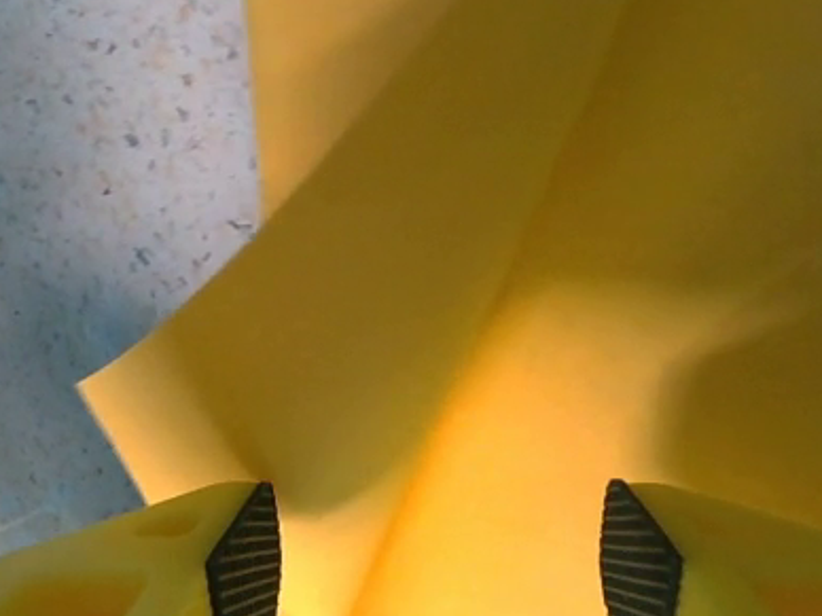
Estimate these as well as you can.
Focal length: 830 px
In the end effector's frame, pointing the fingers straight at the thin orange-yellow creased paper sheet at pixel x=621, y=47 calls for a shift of 1.8 centimetres to the right and 5.1 centimetres up.
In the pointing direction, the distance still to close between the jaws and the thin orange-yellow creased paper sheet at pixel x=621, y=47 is 1.4 centimetres.
